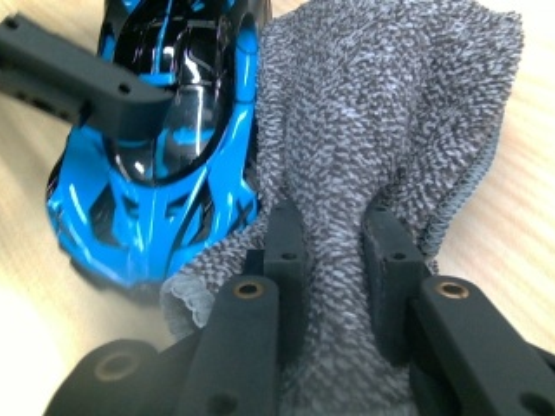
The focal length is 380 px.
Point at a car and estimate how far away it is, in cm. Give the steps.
Location: (150, 198)
Edges: (68, 138), (254, 149)
Apparent size = sqrt((254 - 68)**2 + (149 - 138)**2) = 186 px
Real size ~ 6.2 cm
Distance from the camera = focal length * real size / apparent size = 380 * 6.2 / 186 = 12.7 cm
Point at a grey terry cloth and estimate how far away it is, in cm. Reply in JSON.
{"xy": [387, 71], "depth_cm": 8.7}
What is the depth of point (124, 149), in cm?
12.2
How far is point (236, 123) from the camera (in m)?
0.122
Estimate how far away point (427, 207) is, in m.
0.086
